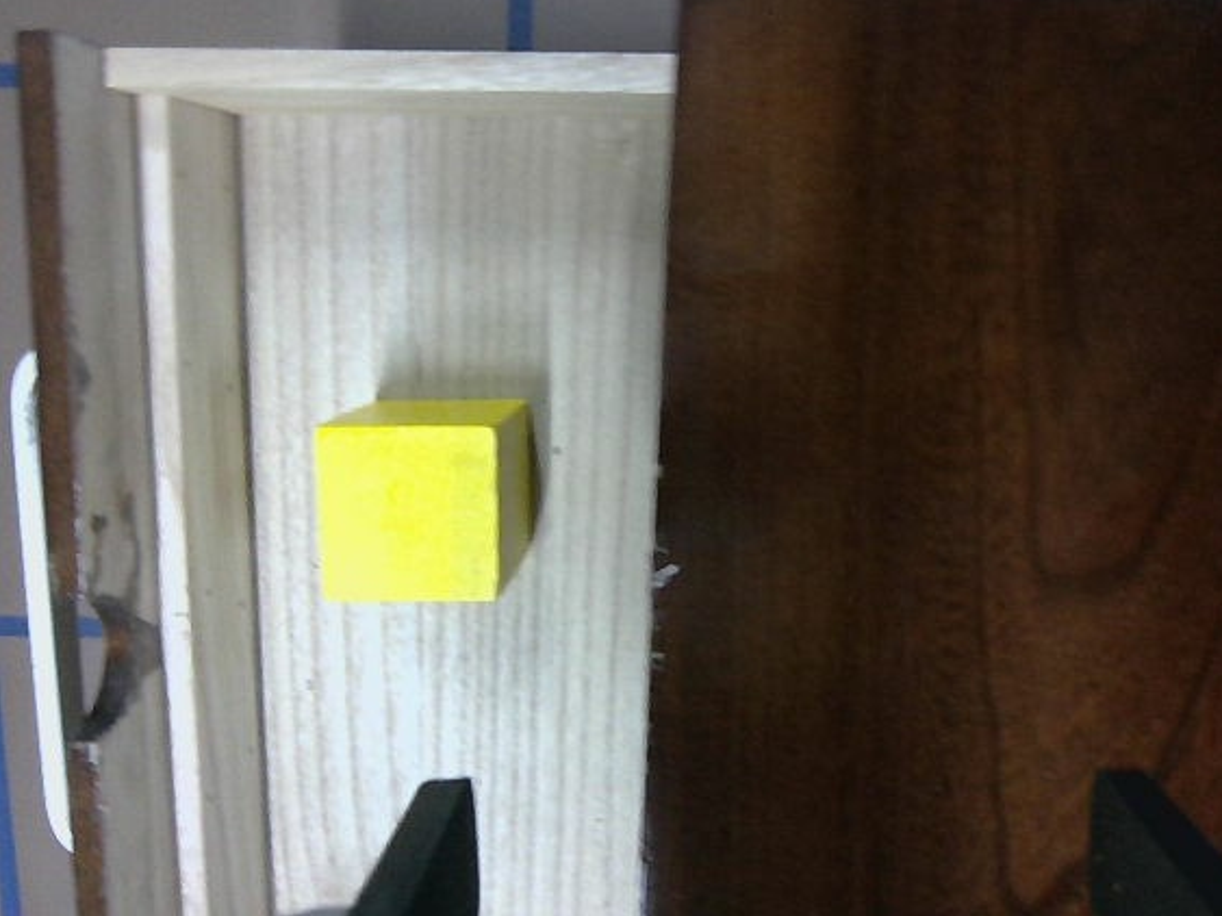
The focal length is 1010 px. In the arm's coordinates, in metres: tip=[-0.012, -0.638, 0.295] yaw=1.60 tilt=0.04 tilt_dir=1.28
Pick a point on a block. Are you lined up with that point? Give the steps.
Block: pixel (424, 480)
Where the gripper would land: (741, 635)
Gap right in the image ≈ -0.083 m
Gap up in the image ≈ 0.032 m
Image right, in the arm's axes = (cos(yaw), sin(yaw)) = (cos(1.60), sin(1.60)) = (-0.029, 1.000)
Image up, in the arm's axes = (-sin(yaw), cos(yaw)) = (-1.000, -0.029)
Move = gap right · image right + gap up · image up = -0.083 · (-0.029, 1.000) + 0.032 · (-1.000, -0.029) = (-0.030, -0.084) m
New position = tip + move = (-0.012, -0.638) + (-0.030, -0.084) = (-0.042, -0.722) m
Length of the move = √((-0.030)² + (-0.084)²) = 0.089 m
Lined up (within 0.02 m)? 0.089 ≥ 0.02, so no
